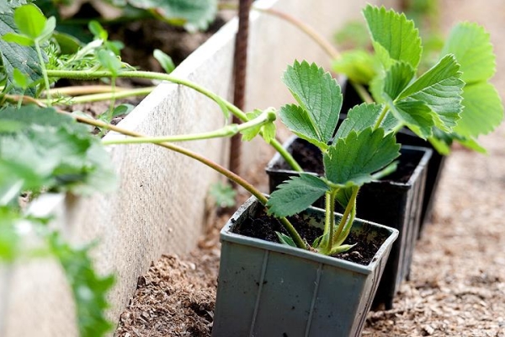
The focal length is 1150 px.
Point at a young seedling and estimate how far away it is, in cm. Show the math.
Location: (337, 152)
Opposite edges: (321, 68), (336, 252)
Size in pixels = √((336 - 321)² + (252 - 68)²) = 185 px
Real size ≈ 10.4 cm
Depth = focal length · real size / size in pixels = 1150 · 10.4 / 185 = 64.6 cm
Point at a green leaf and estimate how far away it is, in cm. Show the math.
Location: (315, 98)
Opposite edges: (297, 61), (332, 136)
Size in pixels = √((332 - 297)² + (136 - 61)²) = 83 px
Real size ≈ 4.8 cm
Depth = focal length · real size / size in pixels = 1150 · 4.8 / 83 = 66.5 cm
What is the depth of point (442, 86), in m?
0.654
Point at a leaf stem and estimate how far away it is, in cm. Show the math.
Location: (183, 82)
Opposite edges: (50, 70), (302, 171)
Size in pixels = √((302 - 50)² + (171 - 70)²) = 271 px
Real size ≈ 16.3 cm
Depth = focal length · real size / size in pixels = 1150 · 16.3 / 271 = 69.2 cm
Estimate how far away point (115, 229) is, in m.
0.647
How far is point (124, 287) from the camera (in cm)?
68.0
